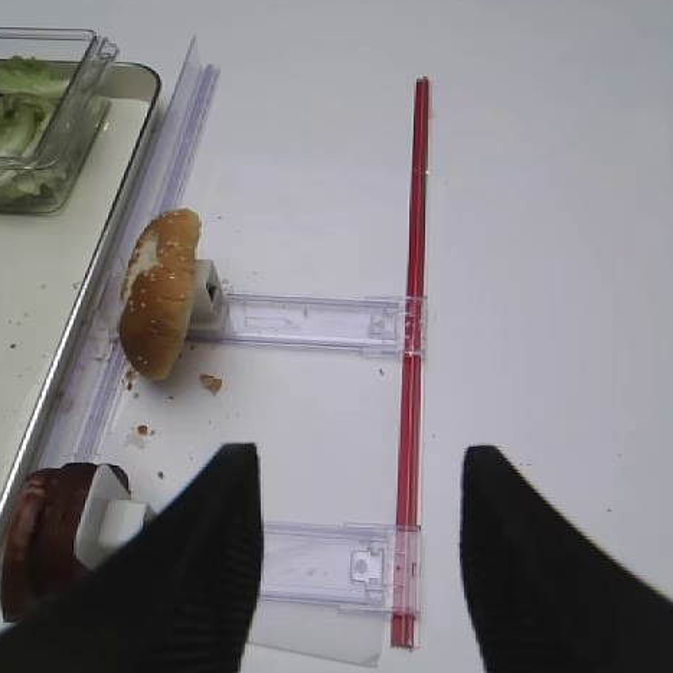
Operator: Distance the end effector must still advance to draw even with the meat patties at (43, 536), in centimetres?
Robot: 13.0 centimetres.
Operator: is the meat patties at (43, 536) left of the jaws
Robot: Yes.
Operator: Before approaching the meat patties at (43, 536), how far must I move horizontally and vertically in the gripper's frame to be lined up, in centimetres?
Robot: 12.6 centimetres left / 11.5 centimetres down.
